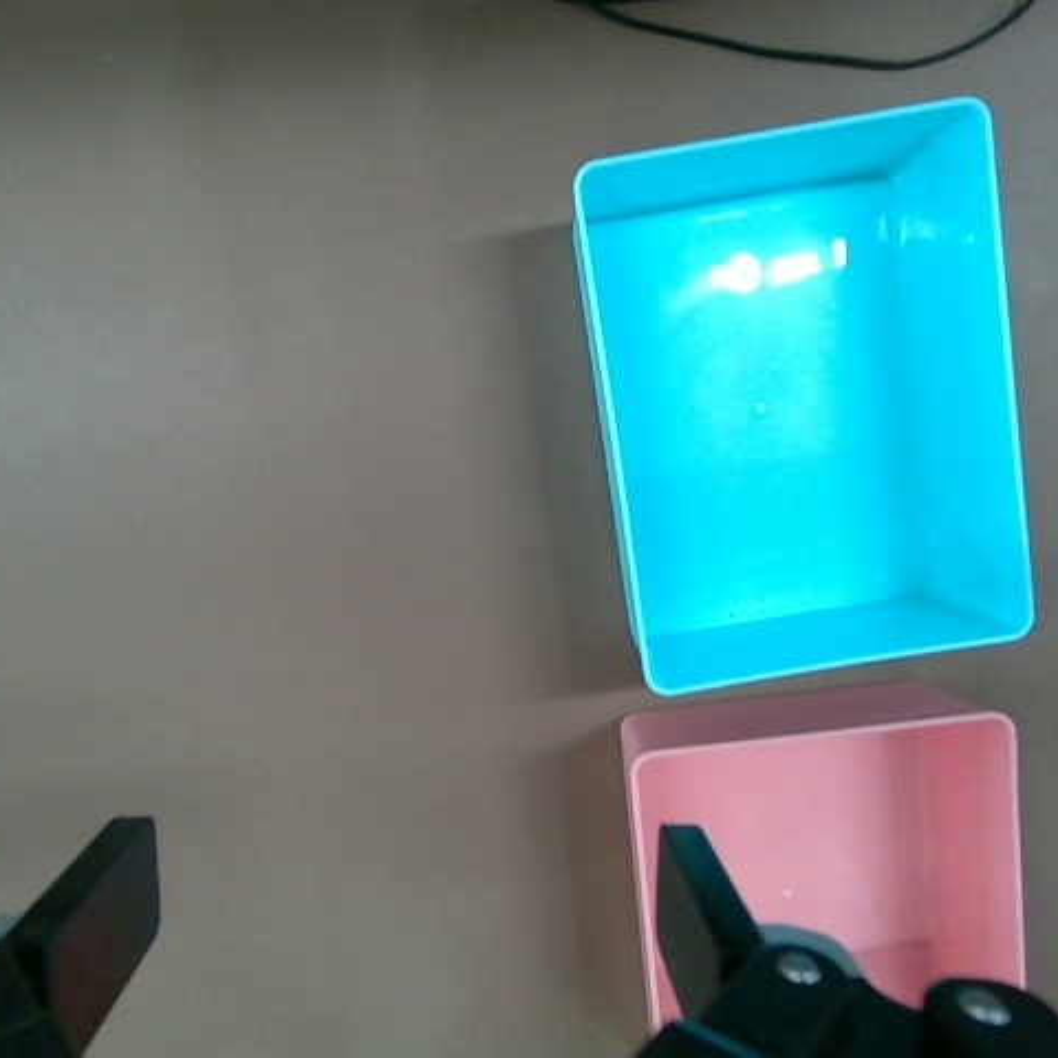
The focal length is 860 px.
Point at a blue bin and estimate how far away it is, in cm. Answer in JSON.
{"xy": [796, 303], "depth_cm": 58.7}
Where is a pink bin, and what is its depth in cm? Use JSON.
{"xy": [858, 805], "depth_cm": 62.8}
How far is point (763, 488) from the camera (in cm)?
60.3
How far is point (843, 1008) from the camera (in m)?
0.10
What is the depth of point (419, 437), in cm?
60.0
